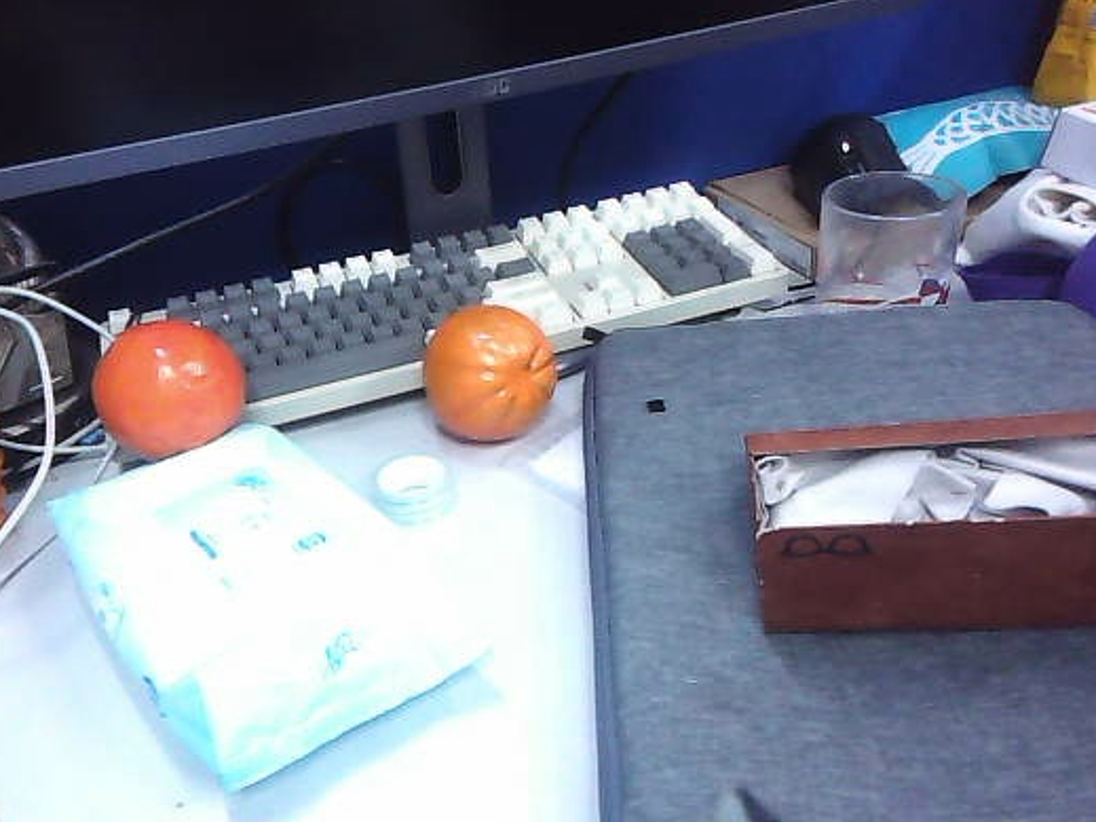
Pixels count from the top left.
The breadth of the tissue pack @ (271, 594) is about 0.13 m.
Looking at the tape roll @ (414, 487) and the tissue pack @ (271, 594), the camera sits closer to the tissue pack.
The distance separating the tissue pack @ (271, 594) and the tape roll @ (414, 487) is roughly 0.12 m.
